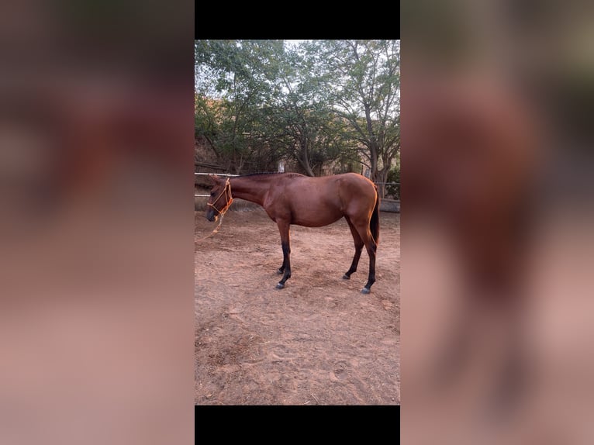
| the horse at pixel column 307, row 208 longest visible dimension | 2.08 m |
